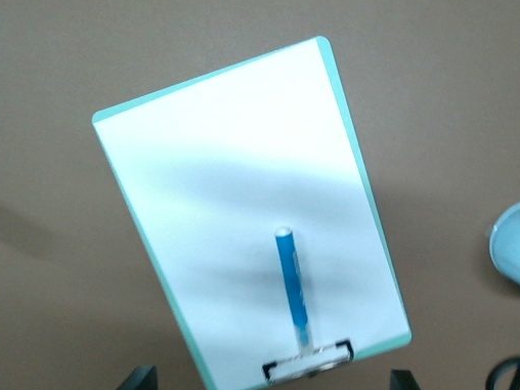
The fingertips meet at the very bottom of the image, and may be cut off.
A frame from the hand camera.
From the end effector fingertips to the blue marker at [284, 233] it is 21.9cm.
